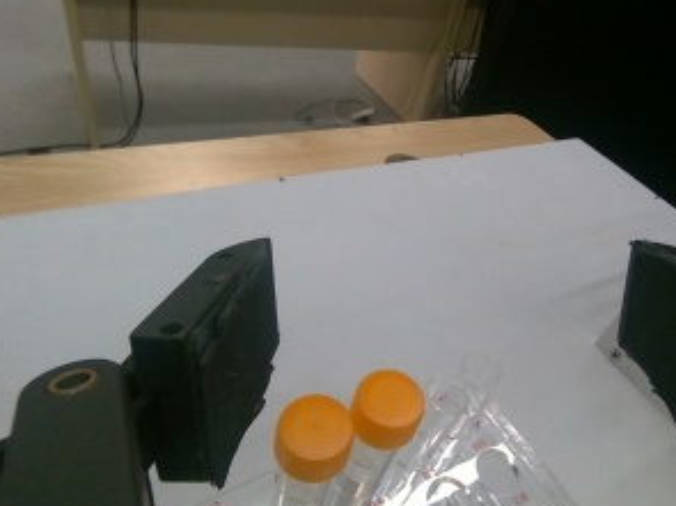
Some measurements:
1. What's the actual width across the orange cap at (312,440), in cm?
I'd estimate 2.0 centimeters.
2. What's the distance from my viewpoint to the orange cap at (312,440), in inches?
About 5.1 inches from the camera.
